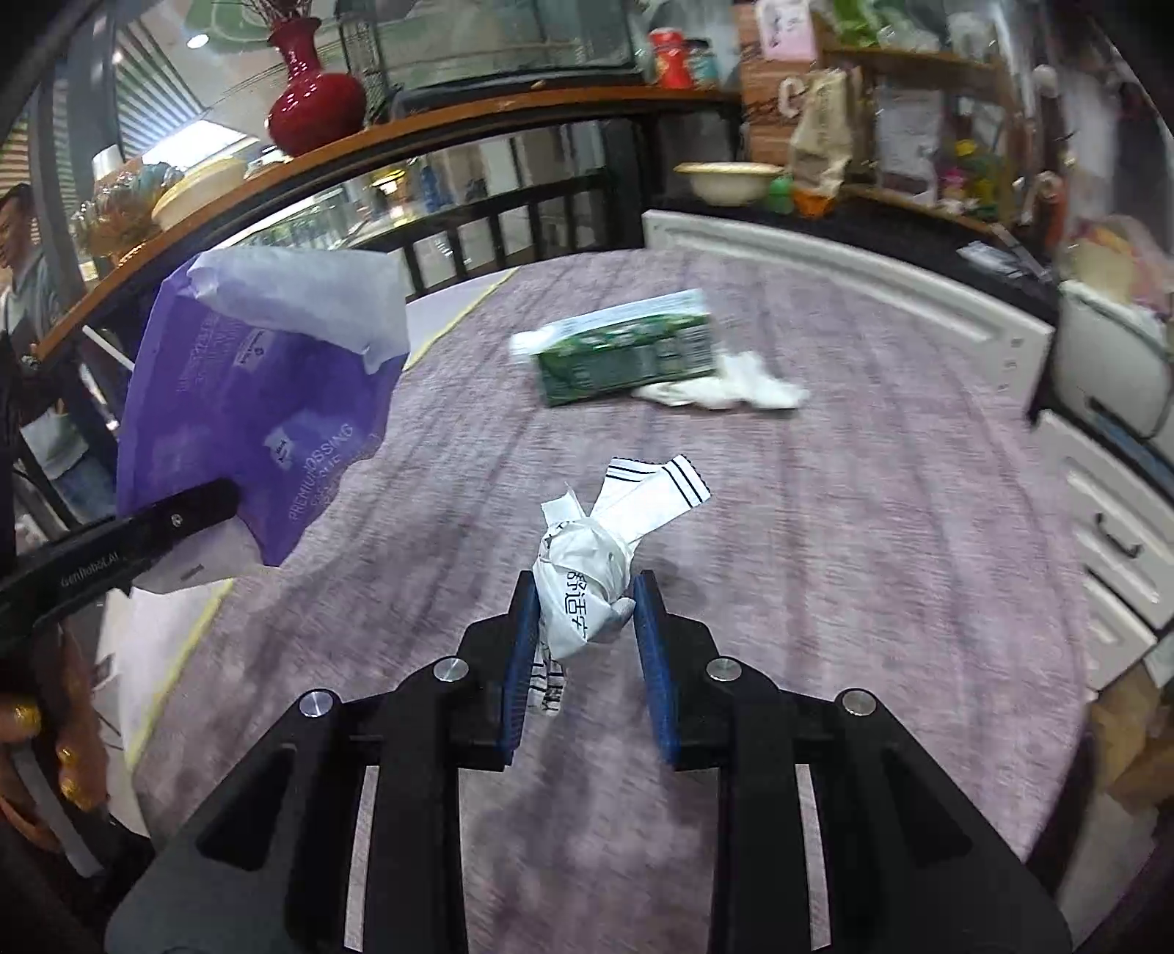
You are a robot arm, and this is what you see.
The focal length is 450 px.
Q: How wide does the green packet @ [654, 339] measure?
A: 5.5 cm.
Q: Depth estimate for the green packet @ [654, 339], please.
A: 26.3 cm.
